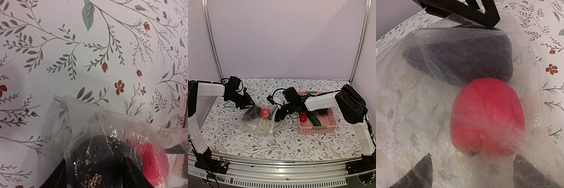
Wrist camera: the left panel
**Looking at this photo, what's the depth of the eggplant @ (89,154) in millimeters?**
87

**How far back from the lens is the spot at (78,49) in millimeters?**
130

**depth of the spot at (139,185)
In millimeters, please.**
59

**Tell me the distance from the viewpoint to the spot at (74,160). In millimeters, please.**
84

**Let me check the distance from the eggplant @ (89,154) to the spot at (42,27). In millimeters, please.**
111

**What's the camera's distance to the spot at (68,104) in millimeters?**
131

**What is the depth value of the spot at (183,118) in millimeters?**
279

**distance camera the spot at (42,27)
In millimeters, please.**
109

